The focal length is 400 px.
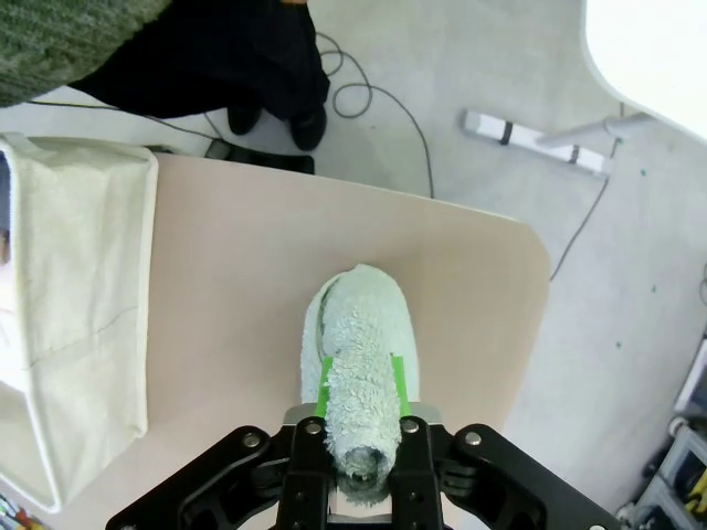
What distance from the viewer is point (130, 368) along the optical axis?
30.3 cm

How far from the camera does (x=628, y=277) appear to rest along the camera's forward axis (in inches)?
46.25

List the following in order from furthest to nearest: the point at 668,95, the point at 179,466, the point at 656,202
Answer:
the point at 656,202 → the point at 179,466 → the point at 668,95

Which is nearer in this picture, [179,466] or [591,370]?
[179,466]

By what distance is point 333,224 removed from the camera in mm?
291

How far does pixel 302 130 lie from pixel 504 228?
0.926 m

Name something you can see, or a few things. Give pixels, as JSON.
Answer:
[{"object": "cone", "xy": [360, 321]}]

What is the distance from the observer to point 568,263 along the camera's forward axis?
1.184m

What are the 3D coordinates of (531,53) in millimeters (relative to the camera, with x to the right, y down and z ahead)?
(550, -699, 1060)

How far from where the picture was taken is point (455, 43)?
107.5 centimetres

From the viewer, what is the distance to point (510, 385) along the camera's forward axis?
1.012 ft

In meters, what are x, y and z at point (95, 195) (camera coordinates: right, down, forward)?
(-0.175, -0.052, 0.224)

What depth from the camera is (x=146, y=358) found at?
328mm

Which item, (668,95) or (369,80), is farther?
(369,80)

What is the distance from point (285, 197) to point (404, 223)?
0.294 feet

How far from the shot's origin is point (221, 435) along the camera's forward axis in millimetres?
339

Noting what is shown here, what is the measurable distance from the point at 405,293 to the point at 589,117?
3.871ft

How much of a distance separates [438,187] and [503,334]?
0.936m
